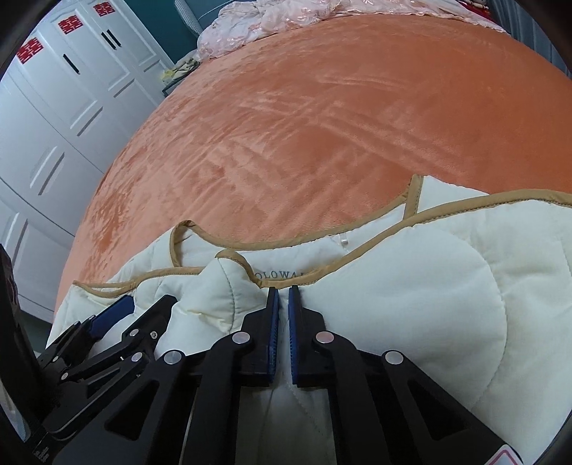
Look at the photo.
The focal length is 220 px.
**Question:** How far back from the lens is the jacket at 429,286, in cm? Number only.
**Answer:** 8.3

**Question:** The jacket at 429,286 and the spot at 186,192: distance, in cm? Number only.
**Answer:** 22.9

**Question:** Of the two, the spot at 256,66 and the spot at 148,186, which one is farther back?
**Answer:** spot at 256,66

